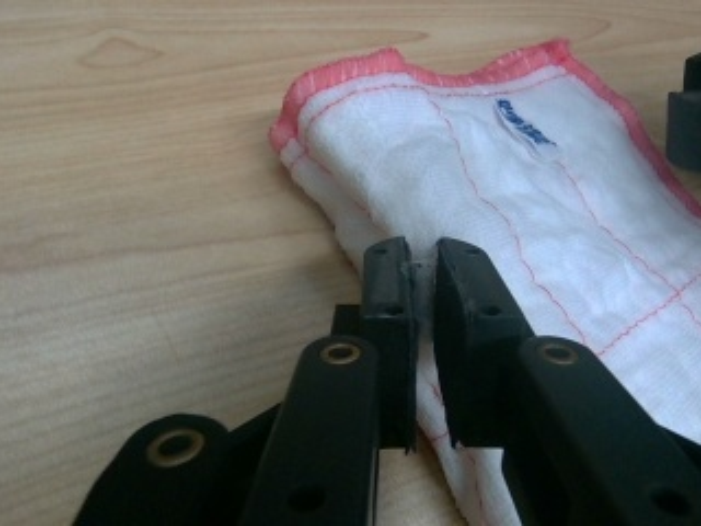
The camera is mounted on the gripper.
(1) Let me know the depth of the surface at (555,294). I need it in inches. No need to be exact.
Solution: 4
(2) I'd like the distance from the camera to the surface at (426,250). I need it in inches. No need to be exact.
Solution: 4
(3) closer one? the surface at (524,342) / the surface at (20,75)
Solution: surface at (524,342)
